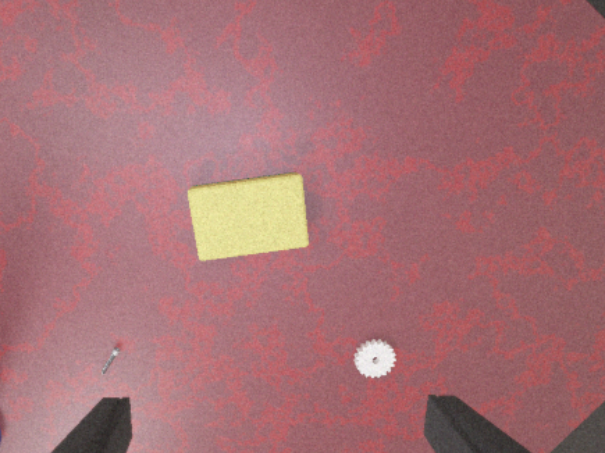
**closer one? the spot at pixel (194,22) / the gear at (373,352)**
The spot at pixel (194,22) is the nearer one.

**Quick one: depth of the spot at pixel (381,211)?**
Looks like 41.4 cm.

**Tell me the distance from the viewpoint to the sponge at (249,216).**
That's 36.8 cm.

**What's the camera depth reading for the bolt at (110,359)?**
Depth: 40.1 cm.

